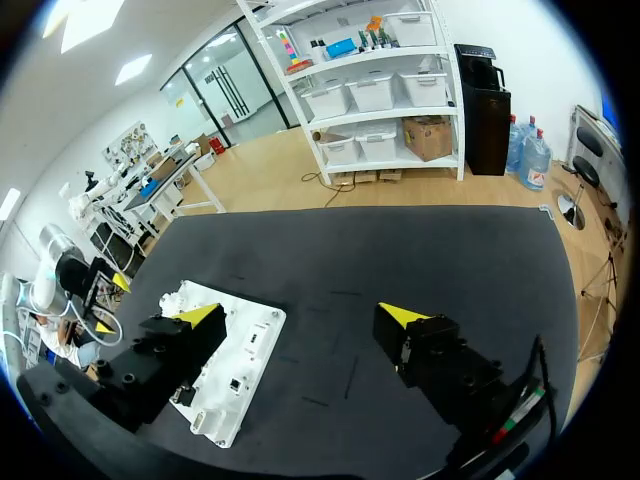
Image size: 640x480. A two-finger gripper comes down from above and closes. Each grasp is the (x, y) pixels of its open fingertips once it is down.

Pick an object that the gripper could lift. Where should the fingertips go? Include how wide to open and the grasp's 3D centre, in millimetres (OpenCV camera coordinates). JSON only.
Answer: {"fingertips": [[242, 331], [281, 352]], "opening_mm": 80, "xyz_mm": [-70, 154, 271]}

